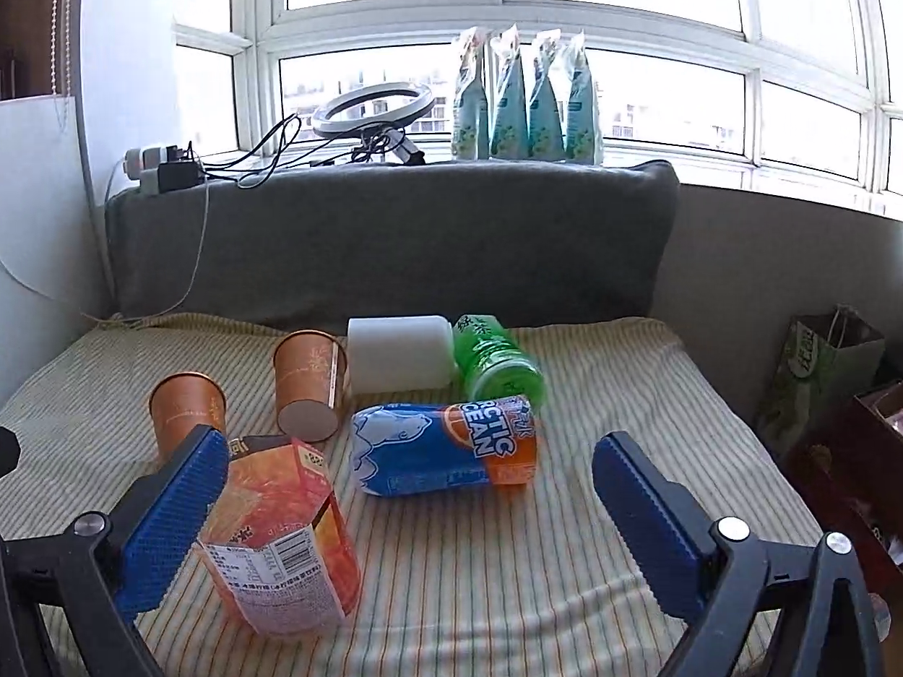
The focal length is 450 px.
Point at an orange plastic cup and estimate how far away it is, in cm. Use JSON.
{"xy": [309, 360], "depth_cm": 37.7}
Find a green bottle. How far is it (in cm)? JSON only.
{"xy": [494, 369], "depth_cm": 34.7}
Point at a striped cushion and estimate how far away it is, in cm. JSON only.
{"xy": [506, 631], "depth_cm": 19.0}
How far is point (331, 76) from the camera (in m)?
1.228
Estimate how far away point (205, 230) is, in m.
0.573
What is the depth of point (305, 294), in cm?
58.9
